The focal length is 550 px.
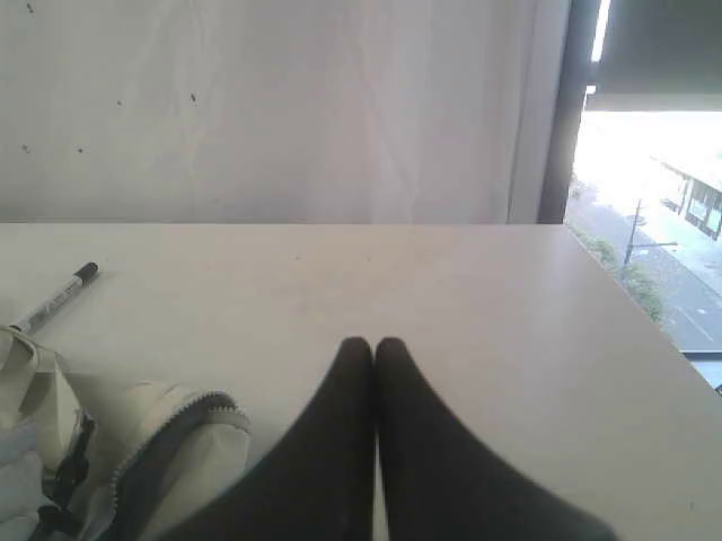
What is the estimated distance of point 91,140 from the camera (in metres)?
0.745

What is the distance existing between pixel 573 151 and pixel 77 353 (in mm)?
655

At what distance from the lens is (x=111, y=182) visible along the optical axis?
30.37 inches

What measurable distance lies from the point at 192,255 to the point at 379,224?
260 mm

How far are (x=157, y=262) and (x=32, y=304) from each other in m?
0.139

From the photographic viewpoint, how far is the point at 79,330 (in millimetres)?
527

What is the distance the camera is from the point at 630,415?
433mm

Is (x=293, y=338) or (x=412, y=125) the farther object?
(x=412, y=125)

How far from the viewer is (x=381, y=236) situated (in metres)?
0.755

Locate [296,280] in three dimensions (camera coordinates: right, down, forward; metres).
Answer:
(-0.072, 0.039, 0.631)

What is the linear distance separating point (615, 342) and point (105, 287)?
52.2 cm

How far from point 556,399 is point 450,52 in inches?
17.80

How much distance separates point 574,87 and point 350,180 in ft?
1.059

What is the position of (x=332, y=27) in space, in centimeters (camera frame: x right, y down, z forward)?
(-3.4, -27.0, 69.0)

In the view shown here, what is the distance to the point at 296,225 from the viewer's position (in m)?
0.783

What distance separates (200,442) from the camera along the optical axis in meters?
0.330

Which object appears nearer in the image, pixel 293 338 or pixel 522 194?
pixel 293 338

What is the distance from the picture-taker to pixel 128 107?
28.66 inches

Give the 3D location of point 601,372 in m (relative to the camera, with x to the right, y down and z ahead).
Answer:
(0.208, 0.109, 0.481)

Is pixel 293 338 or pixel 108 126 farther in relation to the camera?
pixel 108 126

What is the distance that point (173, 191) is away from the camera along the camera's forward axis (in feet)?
2.551
